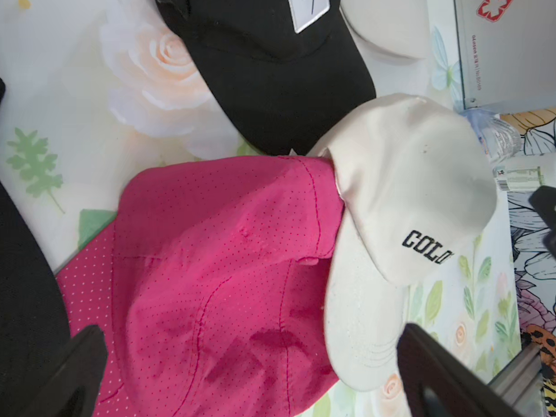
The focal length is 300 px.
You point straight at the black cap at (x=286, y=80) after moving 25 mm to the right and 39 mm up.
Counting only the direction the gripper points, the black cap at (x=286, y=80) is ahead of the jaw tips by 184 mm.
